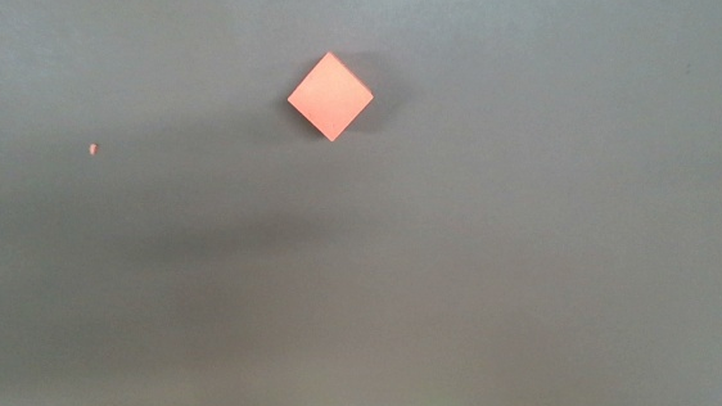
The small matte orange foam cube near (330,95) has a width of 6 cm.
